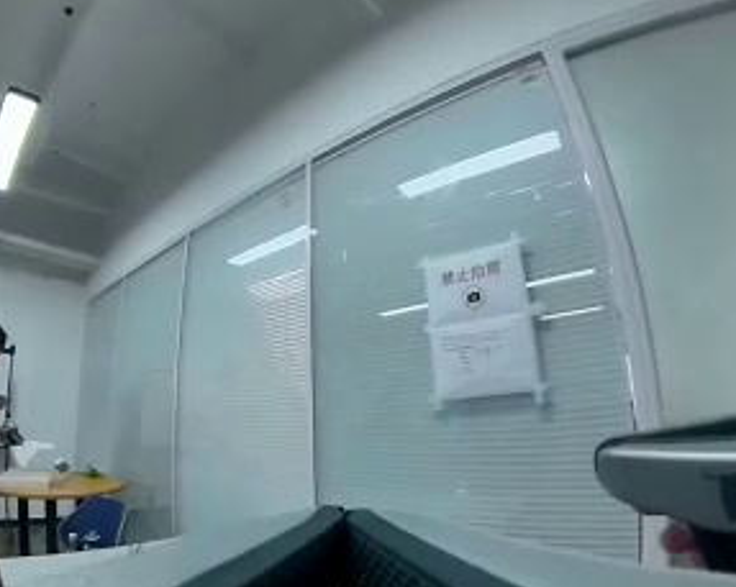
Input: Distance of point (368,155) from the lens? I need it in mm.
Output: Approximately 1608 millimeters.
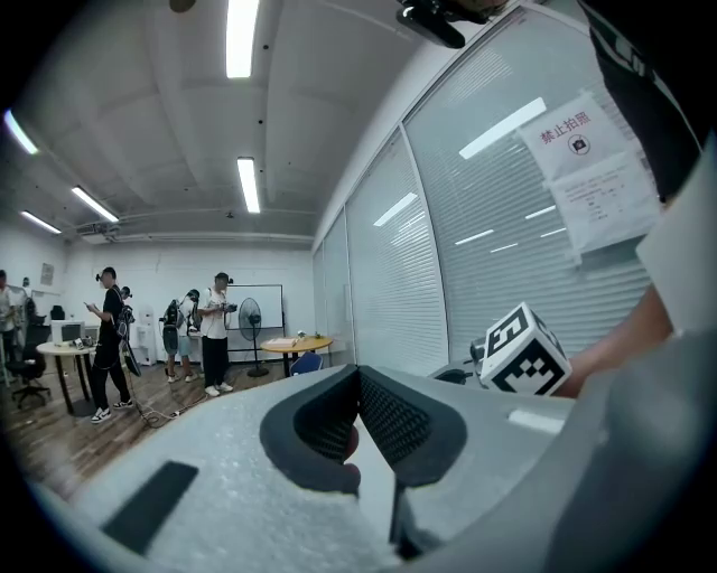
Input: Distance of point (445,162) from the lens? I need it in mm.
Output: Approximately 672 millimeters.
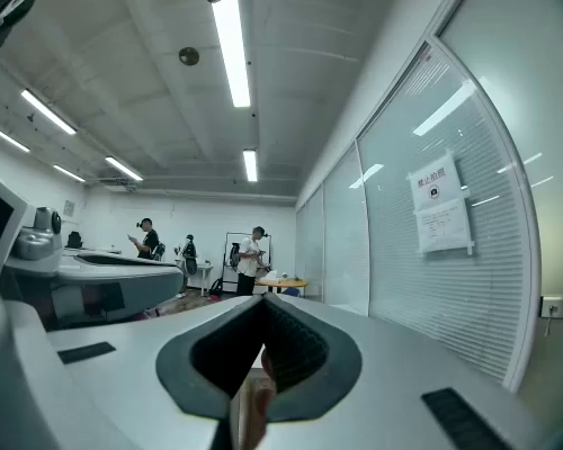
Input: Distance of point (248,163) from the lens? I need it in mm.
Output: Approximately 2996 millimeters.
